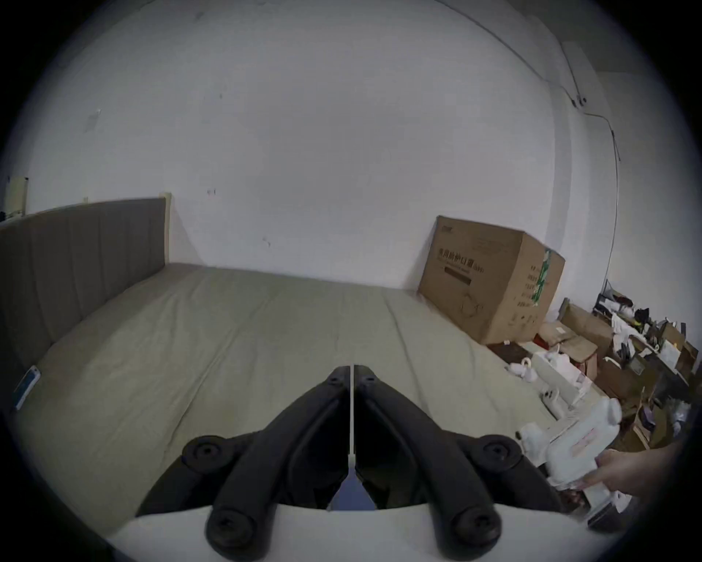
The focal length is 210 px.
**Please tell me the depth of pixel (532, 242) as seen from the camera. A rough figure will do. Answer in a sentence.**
Pixel (532, 242) is at a depth of 61 cm.

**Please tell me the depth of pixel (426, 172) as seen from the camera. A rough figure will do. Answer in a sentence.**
Pixel (426, 172) is at a depth of 102 cm.

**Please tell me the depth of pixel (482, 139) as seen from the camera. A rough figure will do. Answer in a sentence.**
Pixel (482, 139) is at a depth of 98 cm.

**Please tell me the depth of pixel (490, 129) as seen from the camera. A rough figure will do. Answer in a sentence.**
Pixel (490, 129) is at a depth of 96 cm.

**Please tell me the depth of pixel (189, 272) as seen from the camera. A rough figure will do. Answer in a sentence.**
Pixel (189, 272) is at a depth of 80 cm.

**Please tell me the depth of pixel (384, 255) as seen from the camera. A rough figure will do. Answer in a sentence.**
Pixel (384, 255) is at a depth of 115 cm.

